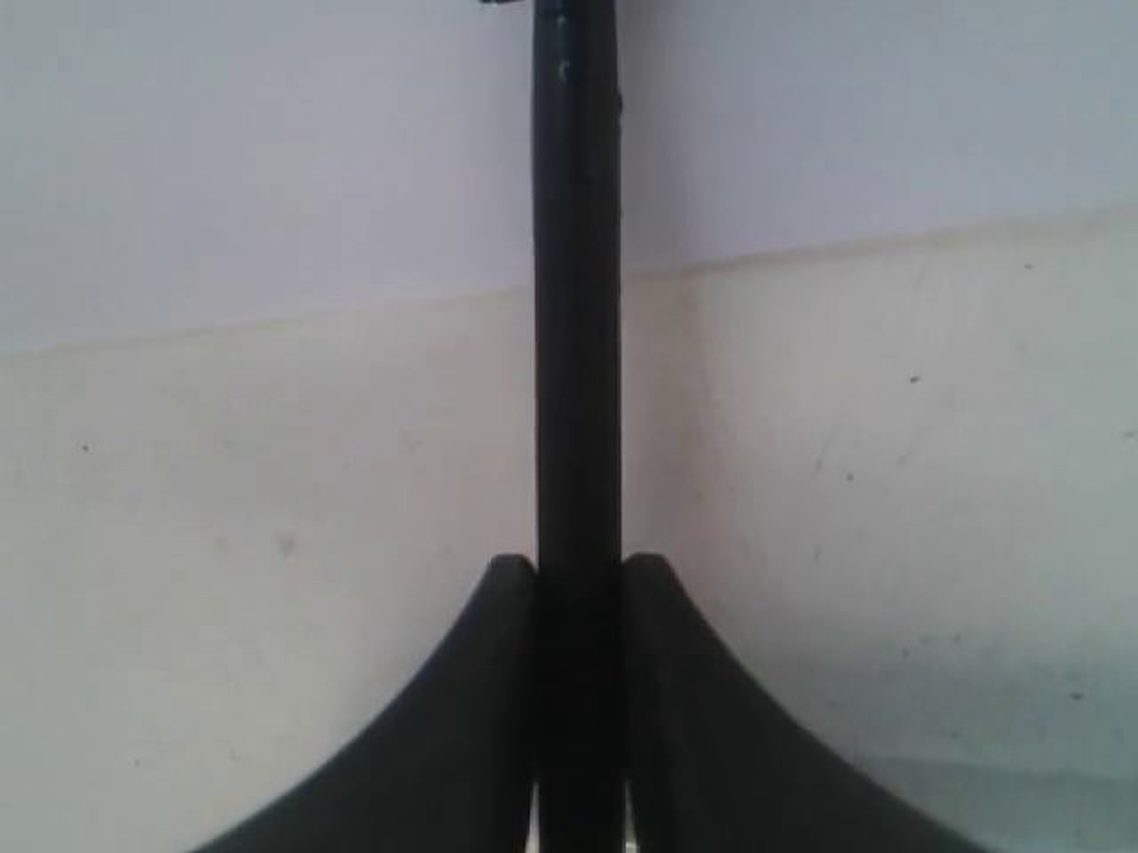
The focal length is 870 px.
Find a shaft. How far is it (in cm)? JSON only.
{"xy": [580, 320], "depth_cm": 10.3}
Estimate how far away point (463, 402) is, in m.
0.150
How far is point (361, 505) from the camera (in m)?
0.152
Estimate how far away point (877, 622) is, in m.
0.130
